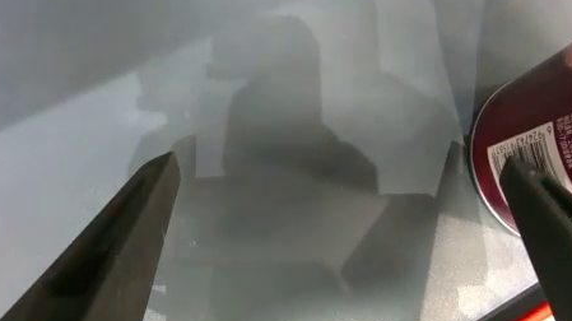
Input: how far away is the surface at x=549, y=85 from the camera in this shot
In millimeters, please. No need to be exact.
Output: About 114 millimetres.
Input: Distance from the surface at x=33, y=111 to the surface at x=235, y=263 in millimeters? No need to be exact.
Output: I'd say 85 millimetres.
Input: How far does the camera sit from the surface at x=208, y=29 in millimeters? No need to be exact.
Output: It's about 153 millimetres away.
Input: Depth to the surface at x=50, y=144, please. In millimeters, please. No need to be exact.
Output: 144 millimetres from the camera.
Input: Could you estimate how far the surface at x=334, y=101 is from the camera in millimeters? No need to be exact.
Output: Estimated at 149 millimetres.
